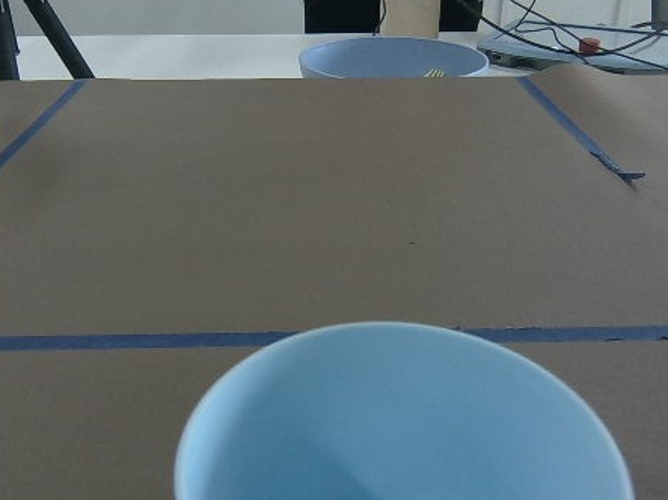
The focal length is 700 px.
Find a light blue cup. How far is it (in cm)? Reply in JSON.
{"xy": [428, 425], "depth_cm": 15.5}
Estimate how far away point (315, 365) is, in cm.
14.9
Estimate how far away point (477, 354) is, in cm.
14.4
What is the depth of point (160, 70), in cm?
105.9
